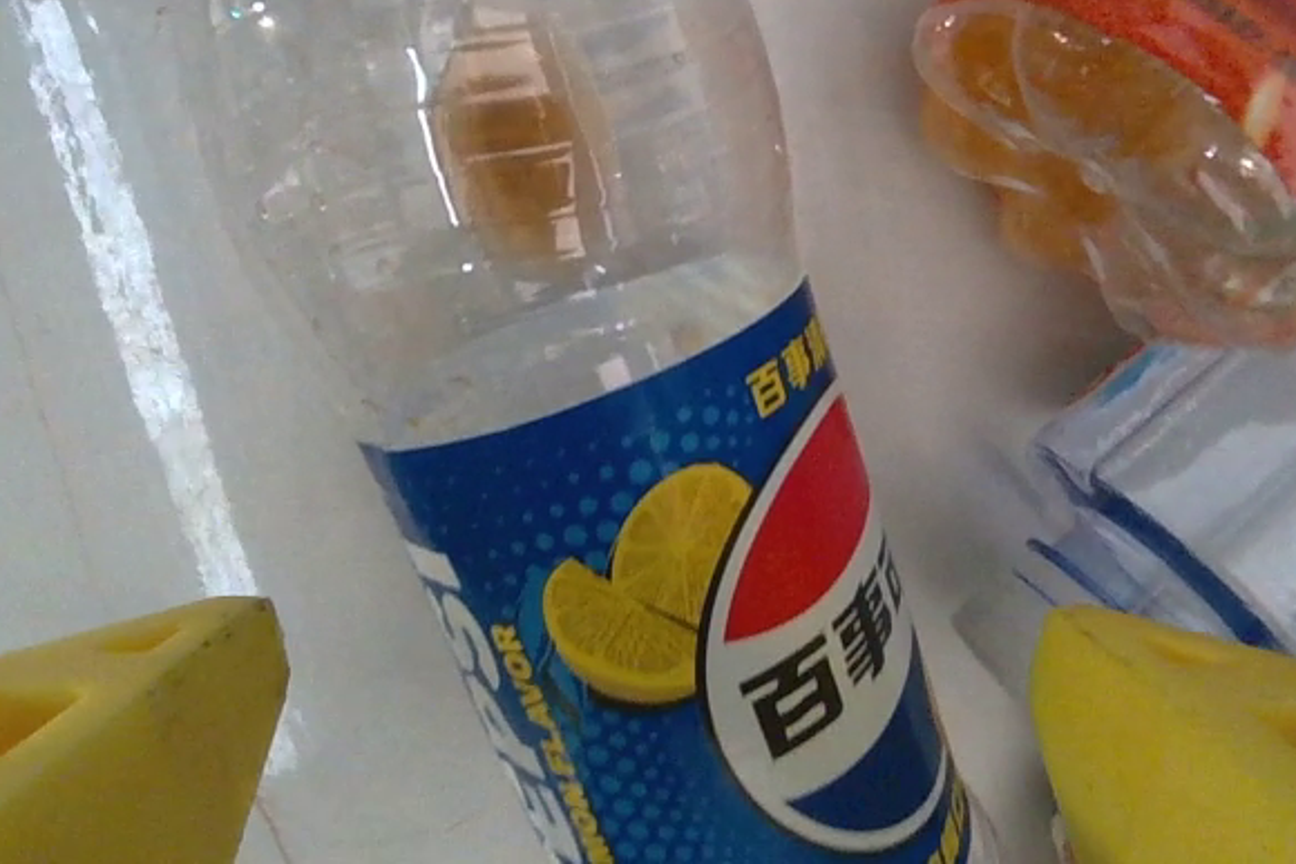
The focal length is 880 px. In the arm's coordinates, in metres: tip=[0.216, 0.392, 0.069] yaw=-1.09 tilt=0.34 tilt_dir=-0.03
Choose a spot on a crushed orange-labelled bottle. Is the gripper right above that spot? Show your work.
Crushed orange-labelled bottle: pixel (1142, 106)
Where the gripper would land: (658, 641)
Offset right in the image ≈ 0.051 m
Offset up in the image ≈ 0.057 m
Image right, in the arm's axes = (cos(yaw), sin(yaw)) = (cos(-1.09), sin(-1.09)) = (0.462, -0.887)
Image up, in the arm's axes = (-sin(yaw), cos(yaw)) = (0.887, 0.462)
Move = offset right * image right + offset up * image up = 0.051 * (0.462, -0.887) + 0.057 * (0.887, 0.462) = (0.074, -0.019) m
New position = tip + move = (0.216, 0.392) + (0.074, -0.019) = (0.290, 0.373) m
Length of the move = sqrt(0.074^2 + (-0.019)^2) = 0.076 m
Lined up (within 0.02 m)? 0.076 >= 0.02, so no
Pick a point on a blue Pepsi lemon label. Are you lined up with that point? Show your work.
Blue Pepsi lemon label: pixel (608, 532)
Where the gripper would land: (658, 641)
Offset right in the image ≈ -0.006 m
Offset up in the image ≈ 0.014 m
Image right, in the arm's axes = (cos(yaw), sin(yaw)) = (cos(-1.09), sin(-1.09)) = (0.462, -0.887)
Image up, in the arm's axes = (-sin(yaw), cos(yaw)) = (0.887, 0.462)
Move = offset right * image right + offset up * image up = -0.006 * (0.462, -0.887) + 0.014 * (0.887, 0.462) = (0.010, 0.012) m
New position = tip + move = (0.216, 0.392) + (0.010, 0.012) = (0.226, 0.404) m
Length of the move = sqrt(0.010^2 + 0.012^2) = 0.016 m
Lined up (within 0.02 m)? 0.016 < 0.02, so yes
